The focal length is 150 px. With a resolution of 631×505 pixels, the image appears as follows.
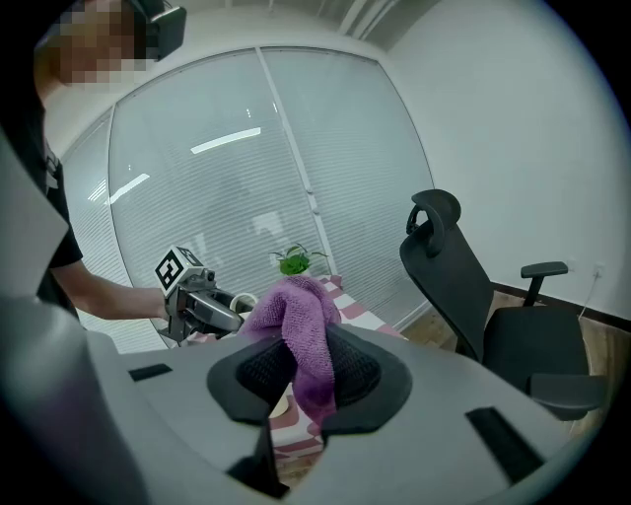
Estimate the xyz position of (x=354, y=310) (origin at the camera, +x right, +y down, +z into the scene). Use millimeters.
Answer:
(126, 184, 424)

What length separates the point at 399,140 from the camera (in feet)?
2.937

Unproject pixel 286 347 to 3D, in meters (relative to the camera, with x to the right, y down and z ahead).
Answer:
(-0.016, 0.059, 0.079)

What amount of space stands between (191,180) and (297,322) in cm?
85.5

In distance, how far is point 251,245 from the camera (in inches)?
27.55

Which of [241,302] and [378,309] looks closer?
[241,302]

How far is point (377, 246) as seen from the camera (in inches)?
35.33

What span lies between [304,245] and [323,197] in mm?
275

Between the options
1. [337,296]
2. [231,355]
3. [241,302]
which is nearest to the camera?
[231,355]

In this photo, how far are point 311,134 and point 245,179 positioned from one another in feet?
1.458

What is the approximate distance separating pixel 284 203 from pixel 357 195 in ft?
1.401

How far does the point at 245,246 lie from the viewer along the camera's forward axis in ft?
2.268

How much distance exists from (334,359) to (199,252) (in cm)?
79.0

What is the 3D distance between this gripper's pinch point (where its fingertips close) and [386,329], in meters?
0.301

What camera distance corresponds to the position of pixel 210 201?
2.024 ft

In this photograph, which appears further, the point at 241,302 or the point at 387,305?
the point at 387,305

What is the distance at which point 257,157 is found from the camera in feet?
2.156

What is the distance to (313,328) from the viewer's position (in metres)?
0.082

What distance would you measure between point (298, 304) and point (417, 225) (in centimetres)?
59.3

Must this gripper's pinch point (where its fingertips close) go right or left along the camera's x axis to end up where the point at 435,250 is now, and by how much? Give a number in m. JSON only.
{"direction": "right", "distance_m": 0.330}

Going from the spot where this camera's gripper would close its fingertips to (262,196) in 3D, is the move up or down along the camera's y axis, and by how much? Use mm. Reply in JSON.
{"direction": "up", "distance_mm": 314}

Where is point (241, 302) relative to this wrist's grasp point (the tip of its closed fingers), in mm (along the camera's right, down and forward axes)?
(-117, 37, 127)

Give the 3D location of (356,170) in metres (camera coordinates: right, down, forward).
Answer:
(0.260, -0.478, 0.813)

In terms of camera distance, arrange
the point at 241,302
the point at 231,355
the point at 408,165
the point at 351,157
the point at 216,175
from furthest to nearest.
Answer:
1. the point at 408,165
2. the point at 351,157
3. the point at 216,175
4. the point at 241,302
5. the point at 231,355

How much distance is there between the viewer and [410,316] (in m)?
1.063

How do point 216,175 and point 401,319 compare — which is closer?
point 216,175

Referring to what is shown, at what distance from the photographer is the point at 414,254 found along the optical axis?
0.354m
